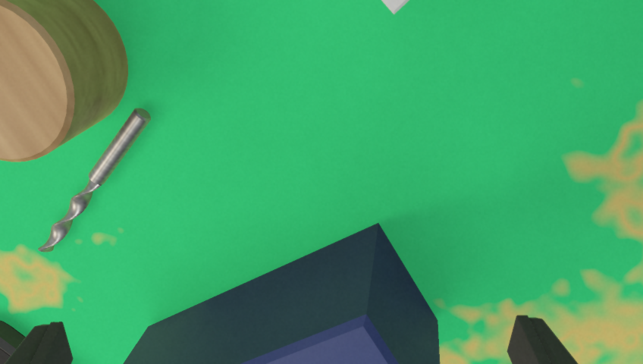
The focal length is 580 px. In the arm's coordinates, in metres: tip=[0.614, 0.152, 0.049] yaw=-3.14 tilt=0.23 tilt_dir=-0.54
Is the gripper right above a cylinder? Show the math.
Cylinder: at (55, 74)
Spot straight below the gripper: (323, 236)
Error right in the picture ~ -0.051 m
Error up in the picture ~ 0.047 m
Picture right, in the arm's axes = (cos(yaw), sin(yaw)) = (cos(-3.14), sin(-3.14)) = (-1.000, -0.002)
Picture up, in the arm's axes = (-sin(yaw), cos(yaw)) = (0.002, -1.000)
Move = error right * picture right + error up * picture up = -0.051 * (-1.000, -0.002) + 0.047 * (0.002, -1.000) = (0.051, -0.047) m
New position = tip + move = (0.614, 0.152) + (0.051, -0.047) = (0.665, 0.105) m
Length of the move = sqrt(0.051**2 + (-0.047)**2) = 0.069 m
Lined up (within 0.02 m)? 0.069 >= 0.02, so no
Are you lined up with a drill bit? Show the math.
Drill bit: at (100, 173)
Spot straight below the gripper: (323, 236)
Error right in the picture ~ -0.058 m
Error up in the picture ~ 0.015 m
Picture right, in the arm's axes = (cos(yaw), sin(yaw)) = (cos(-3.14), sin(-3.14)) = (-1.000, -0.002)
Picture up, in the arm's axes = (-sin(yaw), cos(yaw)) = (0.002, -1.000)
Move = error right * picture right + error up * picture up = -0.058 * (-1.000, -0.002) + 0.015 * (0.002, -1.000) = (0.058, -0.015) m
New position = tip + move = (0.614, 0.152) + (0.058, -0.015) = (0.672, 0.137) m
Length of the move = sqrt(0.058**2 + (-0.015)**2) = 0.060 m
Lined up (within 0.02 m)? 0.060 >= 0.02, so no
